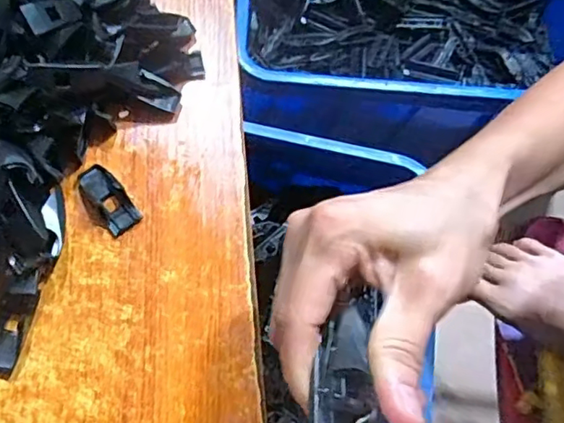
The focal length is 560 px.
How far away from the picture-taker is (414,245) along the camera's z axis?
22.4 centimetres

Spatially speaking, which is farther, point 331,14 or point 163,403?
point 331,14

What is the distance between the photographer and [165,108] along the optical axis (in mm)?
324

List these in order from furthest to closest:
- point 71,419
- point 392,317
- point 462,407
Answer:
1. point 462,407
2. point 71,419
3. point 392,317

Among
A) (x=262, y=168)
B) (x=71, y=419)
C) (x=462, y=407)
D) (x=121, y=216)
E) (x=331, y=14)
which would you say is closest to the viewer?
(x=71, y=419)

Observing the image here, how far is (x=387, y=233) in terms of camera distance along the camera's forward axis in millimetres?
223

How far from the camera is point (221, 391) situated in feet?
0.93

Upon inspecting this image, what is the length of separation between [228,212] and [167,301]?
59mm

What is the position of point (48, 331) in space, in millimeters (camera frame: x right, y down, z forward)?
(-119, 61, 277)

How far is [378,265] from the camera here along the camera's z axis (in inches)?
8.93

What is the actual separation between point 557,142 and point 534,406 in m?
0.40

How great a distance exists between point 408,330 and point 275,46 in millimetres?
632

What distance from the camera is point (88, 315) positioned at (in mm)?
284

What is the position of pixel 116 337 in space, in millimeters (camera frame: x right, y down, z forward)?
(-84, 64, 282)

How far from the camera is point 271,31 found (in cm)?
79.6

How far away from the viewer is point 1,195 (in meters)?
0.26

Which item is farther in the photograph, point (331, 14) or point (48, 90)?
point (331, 14)

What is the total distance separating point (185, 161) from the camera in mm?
321

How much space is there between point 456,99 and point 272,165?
0.807 ft

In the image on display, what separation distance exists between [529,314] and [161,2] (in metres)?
0.40

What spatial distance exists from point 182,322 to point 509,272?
35.2 cm

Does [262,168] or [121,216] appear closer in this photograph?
[121,216]

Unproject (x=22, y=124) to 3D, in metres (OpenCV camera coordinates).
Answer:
(-0.133, -0.045, 0.270)
